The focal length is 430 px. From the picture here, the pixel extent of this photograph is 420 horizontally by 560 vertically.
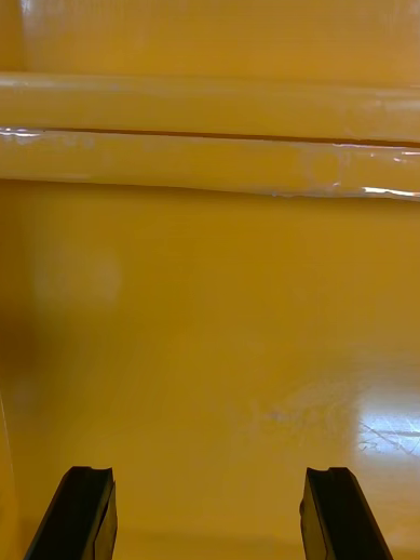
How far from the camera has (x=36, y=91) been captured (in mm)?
123

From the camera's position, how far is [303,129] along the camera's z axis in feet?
0.404

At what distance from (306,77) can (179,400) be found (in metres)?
0.172

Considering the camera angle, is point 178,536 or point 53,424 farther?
point 178,536

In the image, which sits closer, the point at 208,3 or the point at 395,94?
the point at 395,94

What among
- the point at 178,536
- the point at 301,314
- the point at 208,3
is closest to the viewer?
the point at 208,3

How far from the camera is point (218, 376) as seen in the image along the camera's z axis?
22.8cm

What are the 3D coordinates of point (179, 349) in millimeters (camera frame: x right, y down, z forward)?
(-16, 36, 224)

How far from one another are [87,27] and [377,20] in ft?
0.385

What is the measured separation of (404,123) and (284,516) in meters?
0.236

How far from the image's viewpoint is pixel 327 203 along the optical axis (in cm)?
19.3

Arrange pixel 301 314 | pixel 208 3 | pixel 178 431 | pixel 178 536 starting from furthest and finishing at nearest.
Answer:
1. pixel 178 536
2. pixel 178 431
3. pixel 301 314
4. pixel 208 3

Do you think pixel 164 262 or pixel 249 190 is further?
pixel 164 262

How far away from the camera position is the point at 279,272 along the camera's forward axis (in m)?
0.206

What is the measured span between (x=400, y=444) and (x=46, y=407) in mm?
200

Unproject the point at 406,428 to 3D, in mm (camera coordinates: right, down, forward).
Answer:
(108, 82, 234)

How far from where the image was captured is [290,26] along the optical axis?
16.9cm

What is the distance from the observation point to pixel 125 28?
0.172 m

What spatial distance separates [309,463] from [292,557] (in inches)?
3.04

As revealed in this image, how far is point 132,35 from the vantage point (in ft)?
0.569

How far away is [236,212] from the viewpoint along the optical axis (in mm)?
197

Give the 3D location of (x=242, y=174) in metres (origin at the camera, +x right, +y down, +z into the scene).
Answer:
(0.010, -0.032, 0.129)

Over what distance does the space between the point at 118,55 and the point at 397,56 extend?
0.115 metres
